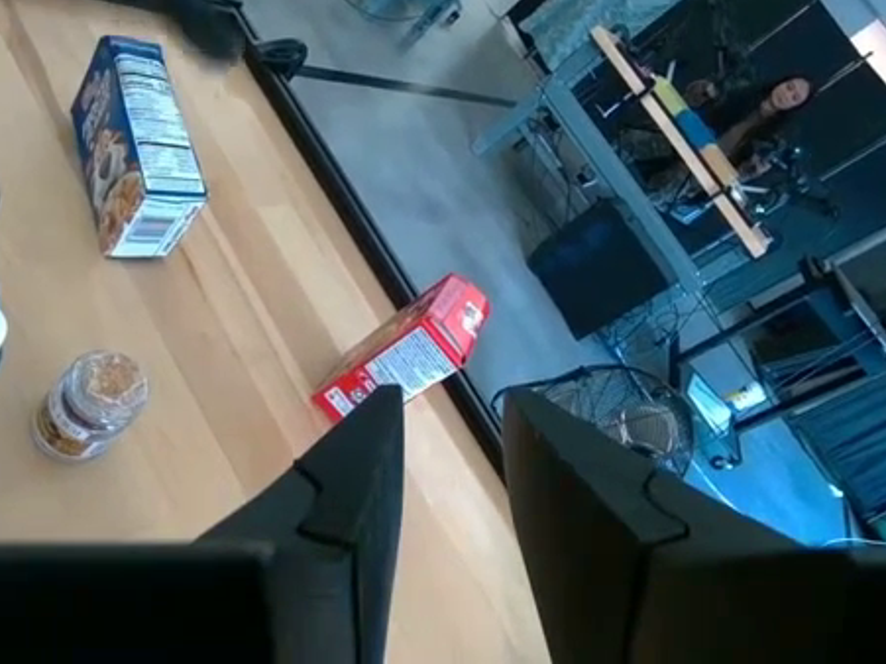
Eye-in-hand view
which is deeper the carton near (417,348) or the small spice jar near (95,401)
The carton.

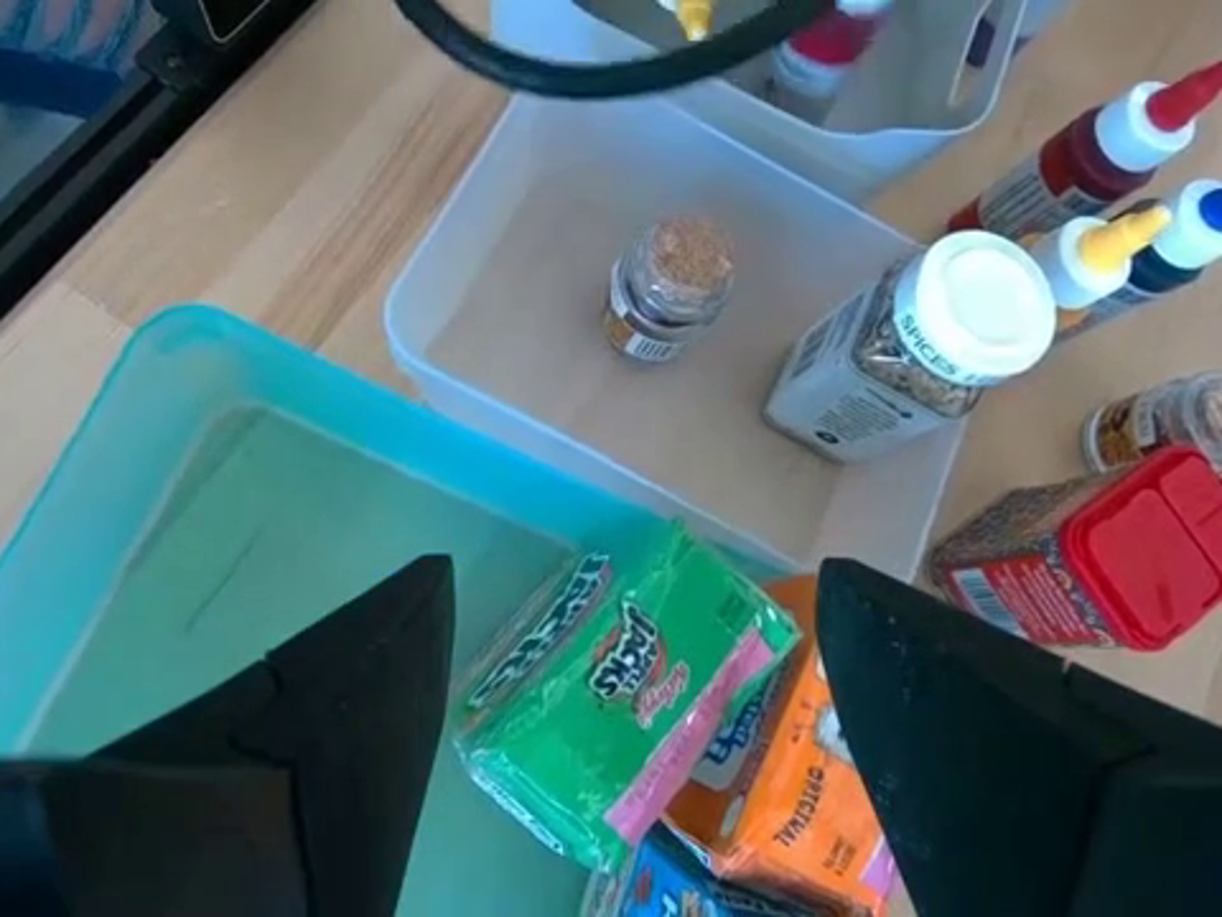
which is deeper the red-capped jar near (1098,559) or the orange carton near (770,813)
The red-capped jar.

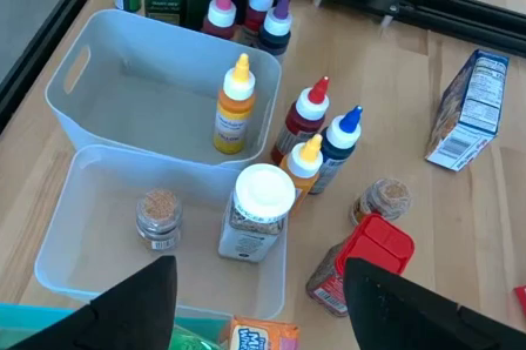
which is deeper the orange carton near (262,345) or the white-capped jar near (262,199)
The white-capped jar.

